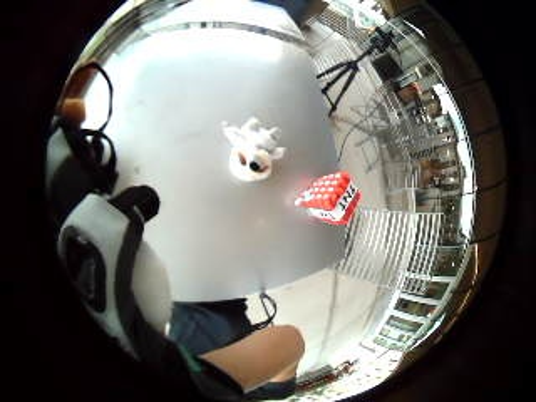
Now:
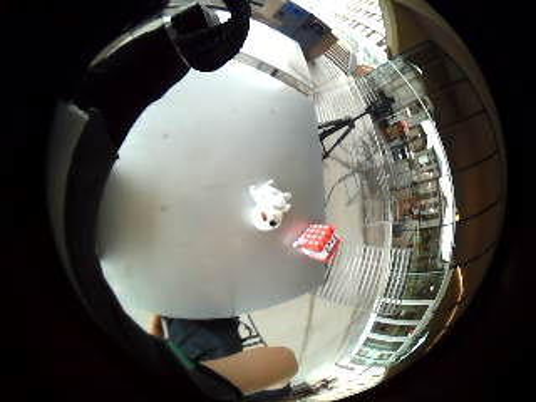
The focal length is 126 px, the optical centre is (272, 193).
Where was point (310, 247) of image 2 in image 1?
[319, 203]
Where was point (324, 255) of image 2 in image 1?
[339, 215]
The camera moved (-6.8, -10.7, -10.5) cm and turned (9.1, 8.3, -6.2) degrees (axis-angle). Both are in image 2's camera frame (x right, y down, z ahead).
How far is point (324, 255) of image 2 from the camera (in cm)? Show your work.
In image 1: (339, 215)
Lens distortion: too large to triangulate
Depth ~ 39.6 cm
